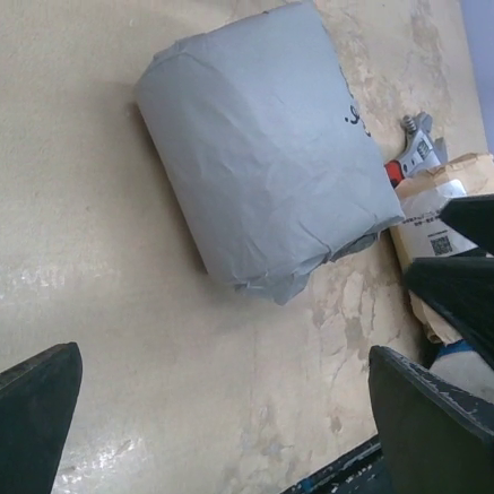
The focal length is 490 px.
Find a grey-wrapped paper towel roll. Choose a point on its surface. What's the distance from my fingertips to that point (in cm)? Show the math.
Where the fingertips would meet: at (222, 354), depth ≈ 14.8 cm
Grey-wrapped paper towel roll: at (269, 152), depth ≈ 22.2 cm
Forward = object depth - fingertip depth = 22.2 - 14.8 = 7.4 cm
Right of the fingertips ≈ 1.8 cm
Down from the fingertips ≈ -8.0 cm
Total distance = sqrt(forward^2 + right^2 + down^2) = sqrt(7.4^2 + 1.8^2 + (-8.0)^2) = 11.0 cm
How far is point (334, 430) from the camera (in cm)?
35.9
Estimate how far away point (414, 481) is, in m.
0.11
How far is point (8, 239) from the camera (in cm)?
21.7
